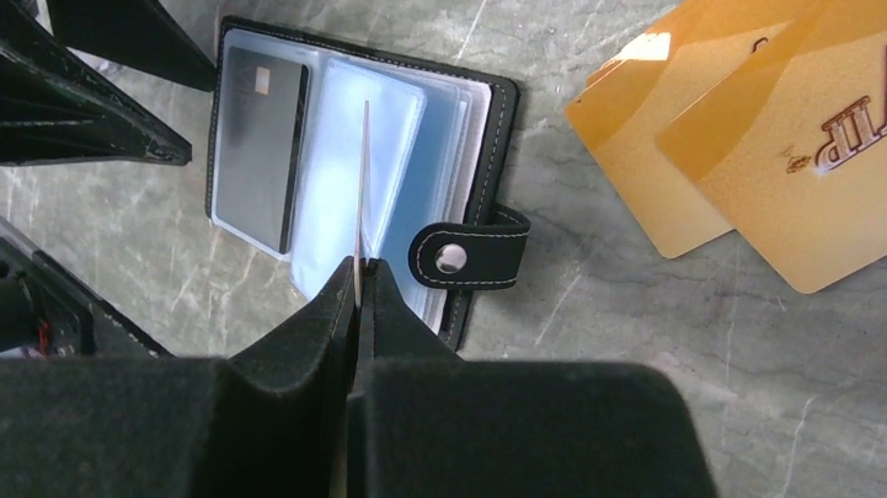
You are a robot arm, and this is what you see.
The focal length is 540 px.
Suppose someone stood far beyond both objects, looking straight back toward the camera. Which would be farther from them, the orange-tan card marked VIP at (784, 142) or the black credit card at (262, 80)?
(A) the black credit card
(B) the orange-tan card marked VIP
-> (B) the orange-tan card marked VIP
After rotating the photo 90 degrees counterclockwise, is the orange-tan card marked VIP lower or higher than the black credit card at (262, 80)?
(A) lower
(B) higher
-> (B) higher
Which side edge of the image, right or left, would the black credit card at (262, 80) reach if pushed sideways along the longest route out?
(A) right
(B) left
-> (A) right
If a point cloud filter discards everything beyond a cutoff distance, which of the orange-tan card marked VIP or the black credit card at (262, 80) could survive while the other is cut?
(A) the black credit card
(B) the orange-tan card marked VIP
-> (B) the orange-tan card marked VIP
